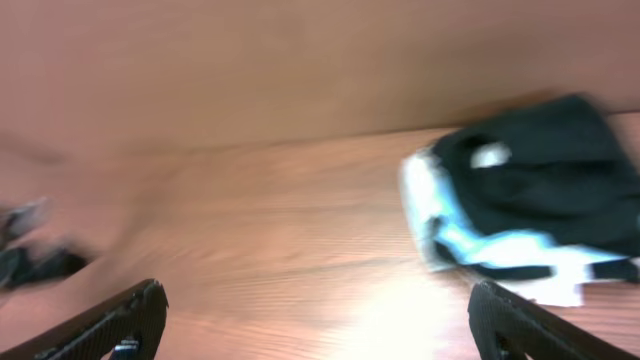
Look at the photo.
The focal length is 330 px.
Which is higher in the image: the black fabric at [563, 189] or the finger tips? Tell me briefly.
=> In the image, the black fabric at [563, 189] appears higher than the finger tips.
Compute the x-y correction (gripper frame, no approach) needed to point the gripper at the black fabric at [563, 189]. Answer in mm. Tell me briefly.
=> The gripper should go 268 millimetres right and 85 millimetres down.
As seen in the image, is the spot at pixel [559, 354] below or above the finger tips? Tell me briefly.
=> The spot at pixel [559, 354] appears below the finger tips in the image.
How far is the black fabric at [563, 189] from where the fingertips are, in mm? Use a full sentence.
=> Right now, the black fabric at [563, 189] is 372 millimetres from the gripper tips.
